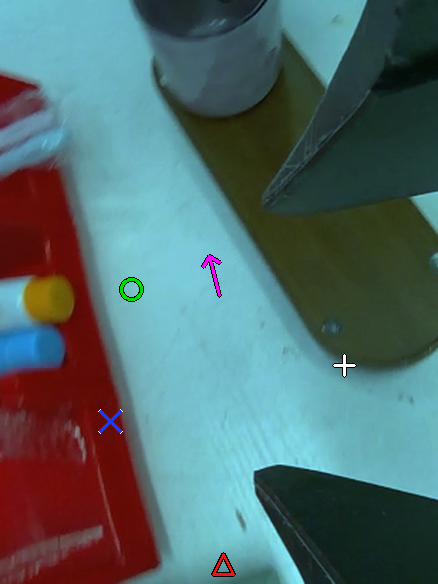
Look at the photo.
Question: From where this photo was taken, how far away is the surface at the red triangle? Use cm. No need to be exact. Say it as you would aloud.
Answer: thirty-four centimetres

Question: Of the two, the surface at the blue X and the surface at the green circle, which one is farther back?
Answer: the surface at the green circle

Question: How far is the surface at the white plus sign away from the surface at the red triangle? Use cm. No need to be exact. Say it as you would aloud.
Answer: fifteen centimetres

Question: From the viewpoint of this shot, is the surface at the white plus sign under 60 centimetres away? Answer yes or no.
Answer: yes

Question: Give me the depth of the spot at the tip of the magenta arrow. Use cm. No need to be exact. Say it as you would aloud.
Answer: forty centimetres

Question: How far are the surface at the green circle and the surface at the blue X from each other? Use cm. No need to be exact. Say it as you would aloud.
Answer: ten centimetres

